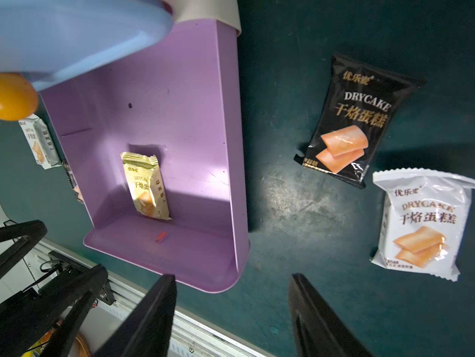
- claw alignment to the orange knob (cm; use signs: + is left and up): [+11.1, +7.6]
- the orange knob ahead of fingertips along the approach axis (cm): 4.1
